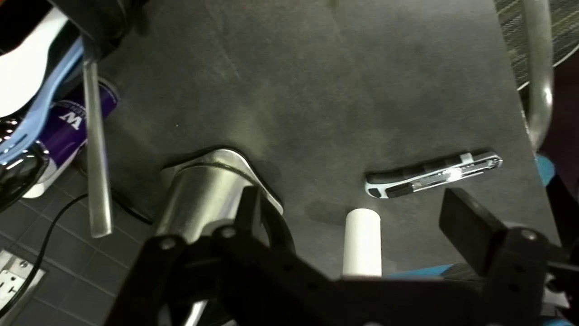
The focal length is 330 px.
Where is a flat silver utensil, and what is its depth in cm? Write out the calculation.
Position in the image: (97, 154)
Opposite edges: (91, 52), (101, 236)
Size in the image = √((101 − 91)² + (236 − 52)²) = 184 px
Real size ≈ 12.1 cm
Distance from the camera = focal length × real size / size in the image = 330 × 12.1 / 184 = 21.7 cm
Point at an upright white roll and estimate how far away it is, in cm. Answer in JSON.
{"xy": [363, 245], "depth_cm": 47.6}
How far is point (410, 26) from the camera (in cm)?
32.0
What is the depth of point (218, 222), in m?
0.426
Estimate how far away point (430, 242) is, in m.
0.544
